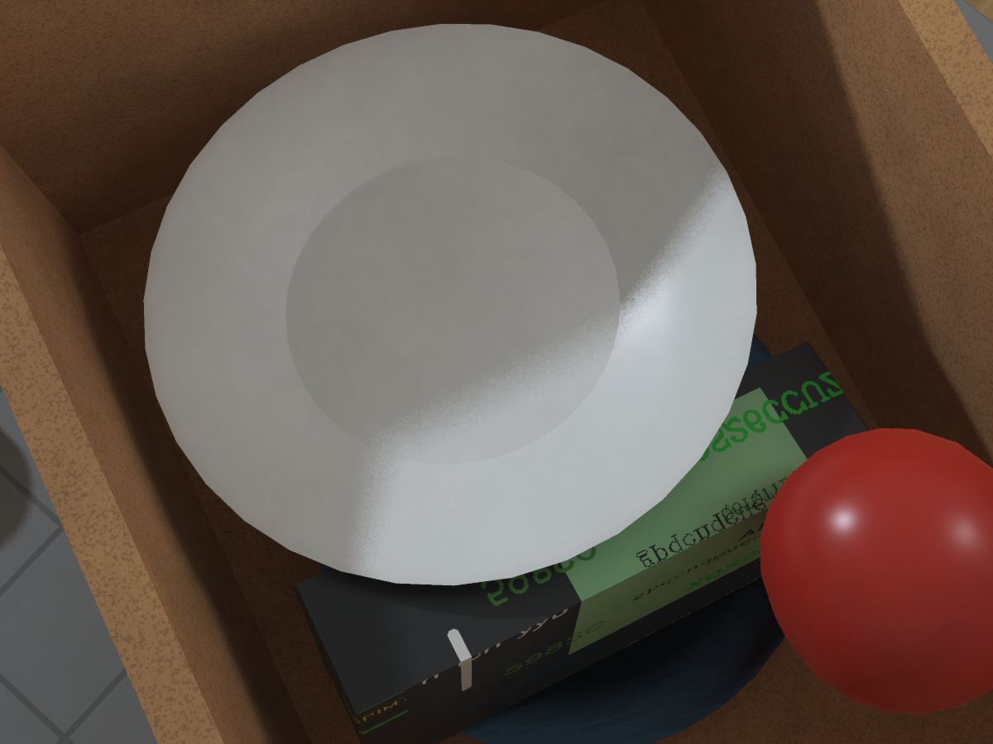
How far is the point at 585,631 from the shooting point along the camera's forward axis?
0.410 metres

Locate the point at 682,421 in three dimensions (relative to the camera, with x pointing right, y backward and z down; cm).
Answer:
(5.2, -38.4, 1.4)

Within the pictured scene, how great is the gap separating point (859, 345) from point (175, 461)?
24.3 cm

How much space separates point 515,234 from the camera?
1.385ft

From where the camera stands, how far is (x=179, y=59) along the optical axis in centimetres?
42.3

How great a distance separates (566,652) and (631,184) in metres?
0.144

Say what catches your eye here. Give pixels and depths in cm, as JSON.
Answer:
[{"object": "box", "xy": [582, 601], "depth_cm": 37.6}]

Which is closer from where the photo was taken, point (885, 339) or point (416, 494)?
point (416, 494)

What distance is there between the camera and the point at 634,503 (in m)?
0.374

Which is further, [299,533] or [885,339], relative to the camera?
[885,339]

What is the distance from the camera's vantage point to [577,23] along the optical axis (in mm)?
536

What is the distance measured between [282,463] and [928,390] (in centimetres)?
21.2

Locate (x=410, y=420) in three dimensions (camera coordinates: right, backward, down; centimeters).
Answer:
(-2.5, -40.2, 1.4)

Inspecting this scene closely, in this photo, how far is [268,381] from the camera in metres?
0.405

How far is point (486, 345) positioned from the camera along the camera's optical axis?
40.9 centimetres

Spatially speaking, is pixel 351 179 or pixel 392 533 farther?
pixel 351 179

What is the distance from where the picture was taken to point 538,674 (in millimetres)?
431

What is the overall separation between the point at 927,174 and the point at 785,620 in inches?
5.20
